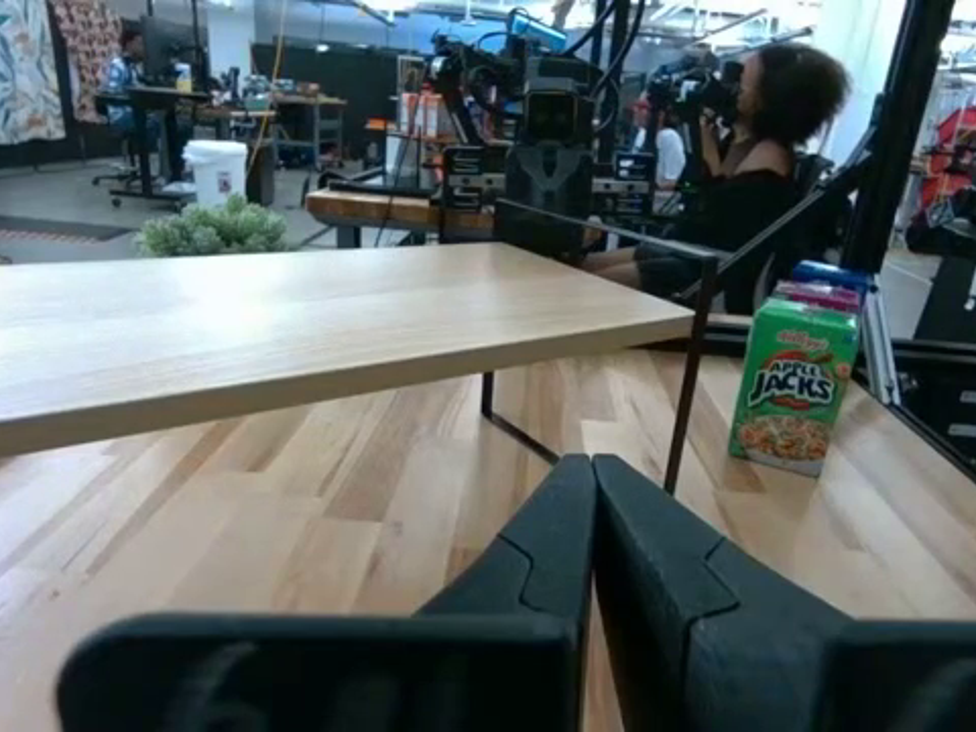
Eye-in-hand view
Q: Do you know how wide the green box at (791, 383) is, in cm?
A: Approximately 7.4 cm.
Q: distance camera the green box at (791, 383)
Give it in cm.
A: It's about 49.8 cm away.
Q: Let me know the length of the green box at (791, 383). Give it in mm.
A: Best guess, 128 mm.
